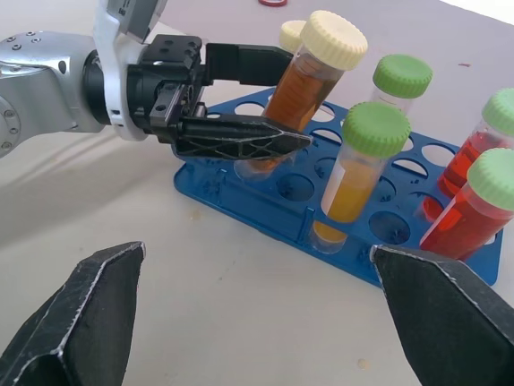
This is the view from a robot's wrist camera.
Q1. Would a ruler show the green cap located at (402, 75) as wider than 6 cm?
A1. No.

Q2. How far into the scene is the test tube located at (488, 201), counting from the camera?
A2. About 17.0 cm.

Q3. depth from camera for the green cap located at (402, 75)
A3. About 21.1 cm.

